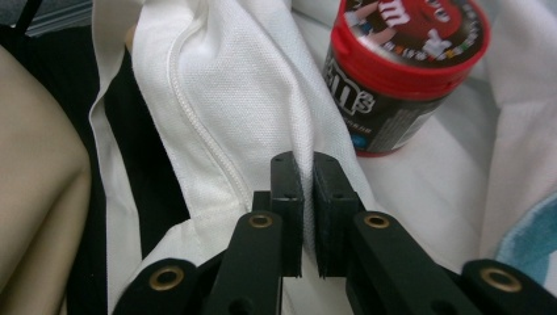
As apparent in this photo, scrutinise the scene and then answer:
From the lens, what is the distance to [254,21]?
11.7 centimetres

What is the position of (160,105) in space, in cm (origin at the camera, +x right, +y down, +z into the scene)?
(-5.8, -2.5, 14.0)

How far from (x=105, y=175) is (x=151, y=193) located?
0.046m

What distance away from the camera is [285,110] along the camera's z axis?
0.363 feet

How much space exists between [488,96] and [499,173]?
0.227 ft

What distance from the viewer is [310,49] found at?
0.209 metres

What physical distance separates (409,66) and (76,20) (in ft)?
4.442

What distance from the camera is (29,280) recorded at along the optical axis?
0.608ft

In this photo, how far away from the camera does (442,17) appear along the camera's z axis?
0.388 ft

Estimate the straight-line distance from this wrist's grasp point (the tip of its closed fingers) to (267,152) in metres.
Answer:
0.017

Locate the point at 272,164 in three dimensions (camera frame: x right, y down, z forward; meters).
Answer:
(-0.002, 0.003, 0.095)

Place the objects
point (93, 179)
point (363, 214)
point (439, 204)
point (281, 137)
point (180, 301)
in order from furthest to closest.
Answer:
point (93, 179), point (439, 204), point (281, 137), point (363, 214), point (180, 301)

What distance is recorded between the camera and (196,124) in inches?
5.03

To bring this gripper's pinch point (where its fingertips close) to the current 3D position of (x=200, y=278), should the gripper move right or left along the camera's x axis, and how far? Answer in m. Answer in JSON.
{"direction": "left", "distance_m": 0.025}

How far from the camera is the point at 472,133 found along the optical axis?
0.589 ft

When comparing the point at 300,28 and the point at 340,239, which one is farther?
the point at 300,28

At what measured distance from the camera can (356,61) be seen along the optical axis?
4.66 inches

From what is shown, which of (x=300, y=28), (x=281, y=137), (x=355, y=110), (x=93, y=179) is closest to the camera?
(x=281, y=137)

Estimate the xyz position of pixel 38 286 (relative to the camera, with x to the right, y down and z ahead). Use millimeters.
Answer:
(-158, 86, 188)

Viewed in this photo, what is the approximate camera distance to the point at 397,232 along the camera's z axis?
0.065 metres

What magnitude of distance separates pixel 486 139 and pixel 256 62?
156 millimetres

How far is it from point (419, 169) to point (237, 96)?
0.385 feet

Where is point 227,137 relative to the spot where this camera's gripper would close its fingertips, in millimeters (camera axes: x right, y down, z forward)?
(-31, -15, 13)

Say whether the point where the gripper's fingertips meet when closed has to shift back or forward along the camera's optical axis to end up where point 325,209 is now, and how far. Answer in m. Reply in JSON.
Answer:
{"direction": "back", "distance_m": 0.034}

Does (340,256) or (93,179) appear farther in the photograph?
(93,179)

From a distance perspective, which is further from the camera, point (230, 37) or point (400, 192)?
point (400, 192)

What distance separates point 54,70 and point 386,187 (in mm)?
353
